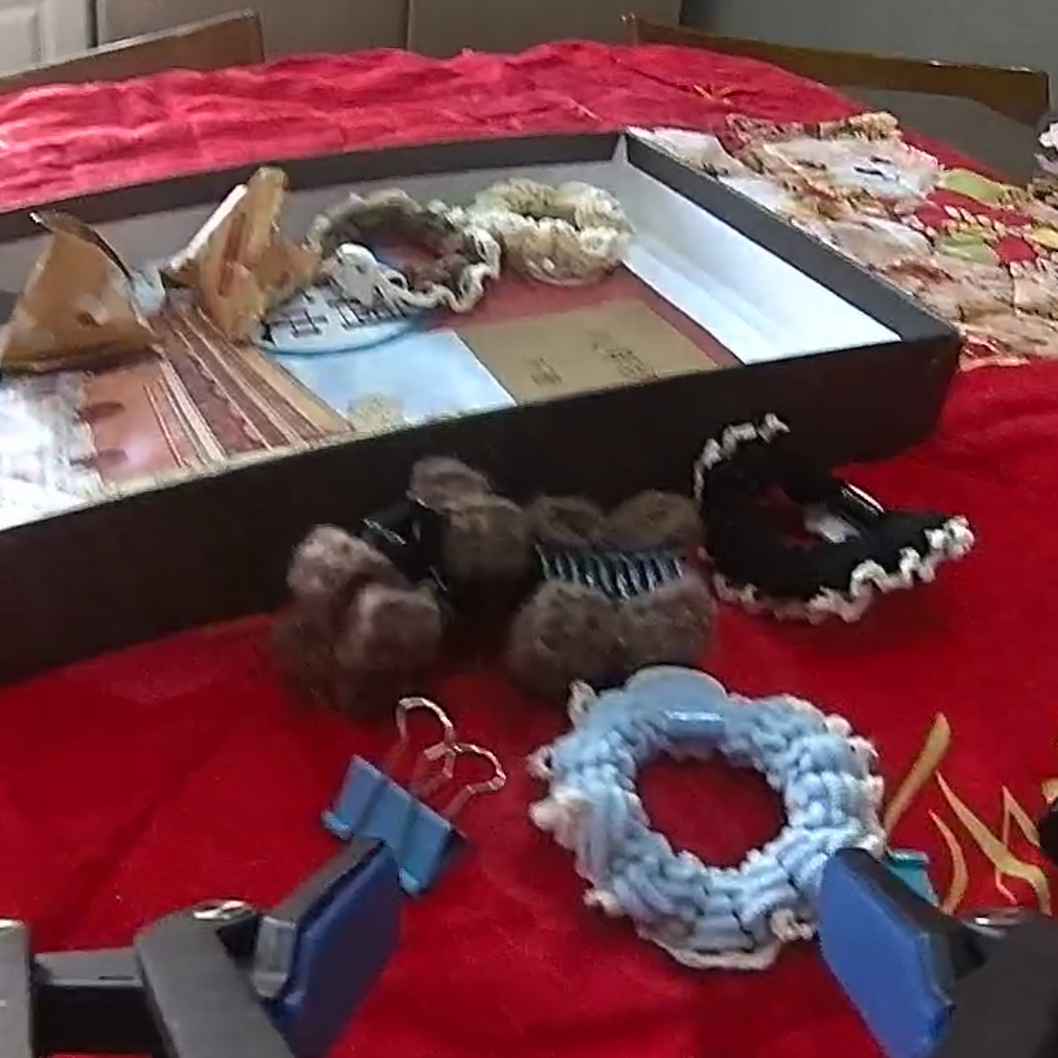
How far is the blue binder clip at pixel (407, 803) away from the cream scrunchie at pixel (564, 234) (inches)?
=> 10 in
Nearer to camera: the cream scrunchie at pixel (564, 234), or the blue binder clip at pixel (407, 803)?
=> The blue binder clip
